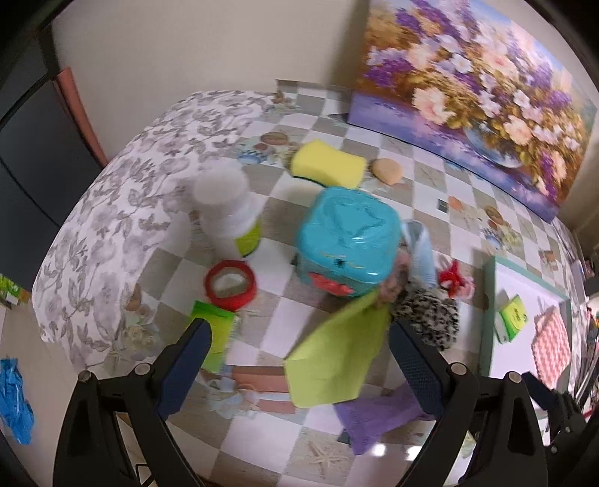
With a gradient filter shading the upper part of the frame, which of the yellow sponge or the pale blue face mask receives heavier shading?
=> The yellow sponge.
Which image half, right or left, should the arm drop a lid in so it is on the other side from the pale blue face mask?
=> Left.
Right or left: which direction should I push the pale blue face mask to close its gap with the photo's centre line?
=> Left.
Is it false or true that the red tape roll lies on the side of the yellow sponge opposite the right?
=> True.
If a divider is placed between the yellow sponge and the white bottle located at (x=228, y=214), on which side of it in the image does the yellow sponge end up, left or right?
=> Right.
